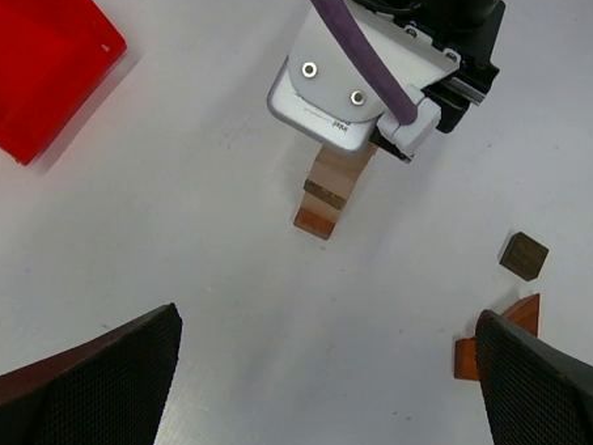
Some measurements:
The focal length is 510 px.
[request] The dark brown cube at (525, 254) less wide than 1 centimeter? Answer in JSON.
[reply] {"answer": false}
